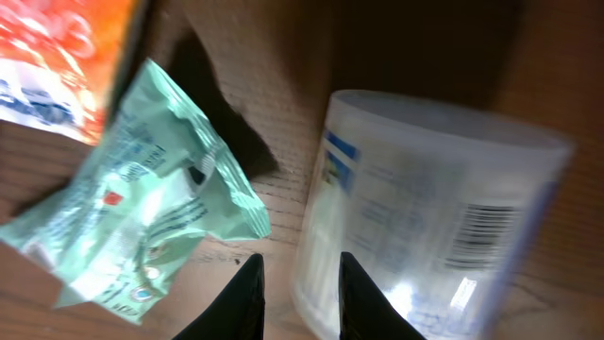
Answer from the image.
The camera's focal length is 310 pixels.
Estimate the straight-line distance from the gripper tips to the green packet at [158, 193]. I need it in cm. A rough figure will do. 7 centimeters
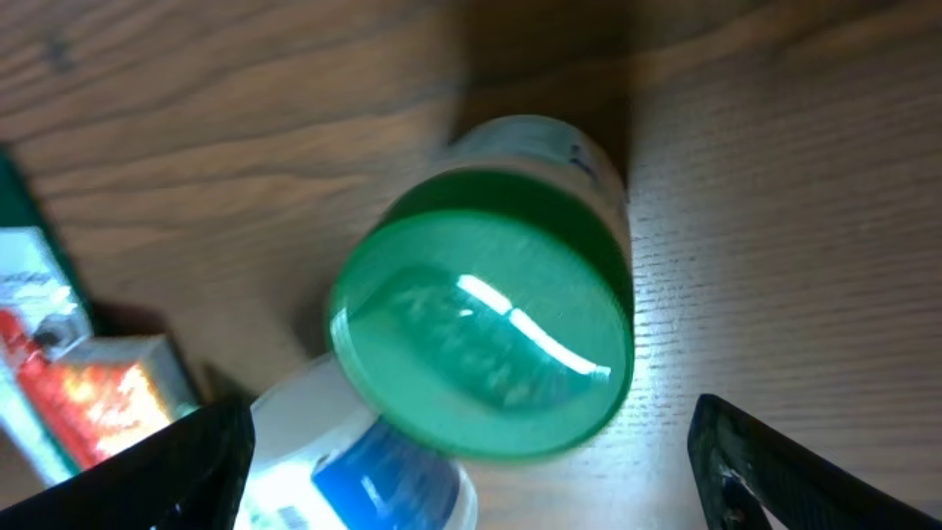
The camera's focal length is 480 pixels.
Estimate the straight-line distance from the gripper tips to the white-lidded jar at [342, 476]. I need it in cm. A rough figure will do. 8 centimeters
